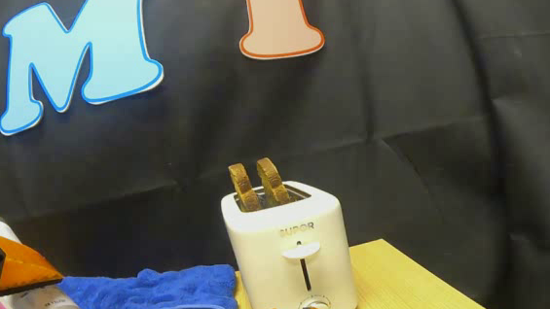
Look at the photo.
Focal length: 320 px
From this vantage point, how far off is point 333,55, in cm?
55 cm

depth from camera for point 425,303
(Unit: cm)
29 cm

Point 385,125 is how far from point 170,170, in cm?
39 cm

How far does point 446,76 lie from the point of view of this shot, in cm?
47 cm

